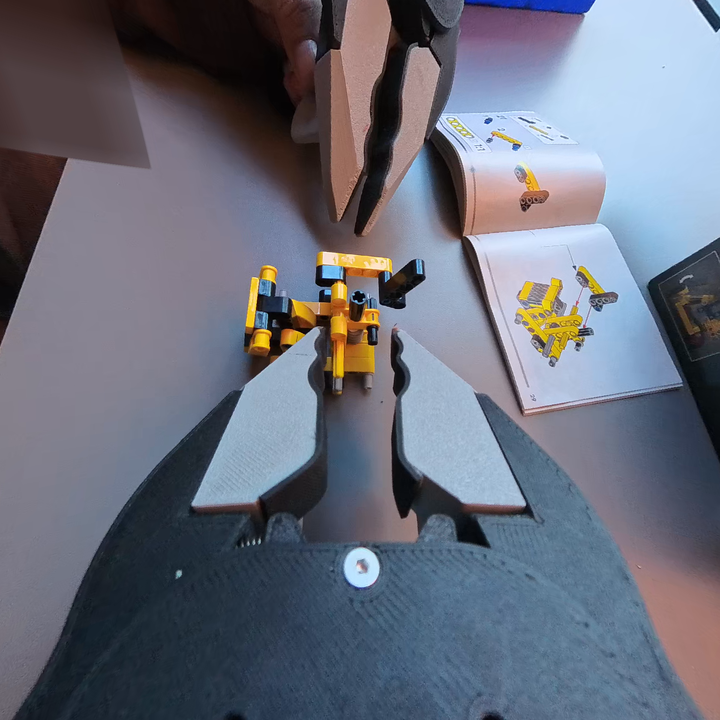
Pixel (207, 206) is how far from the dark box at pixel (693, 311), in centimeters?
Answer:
30.0 cm
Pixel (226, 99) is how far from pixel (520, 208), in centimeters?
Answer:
23.1 cm
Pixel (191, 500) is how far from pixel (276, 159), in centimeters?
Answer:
22.8 cm
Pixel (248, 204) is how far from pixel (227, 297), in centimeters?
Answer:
7.0 cm
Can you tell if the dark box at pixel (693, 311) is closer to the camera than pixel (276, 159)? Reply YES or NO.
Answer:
YES
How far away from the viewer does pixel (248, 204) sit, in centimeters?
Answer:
19.8 cm
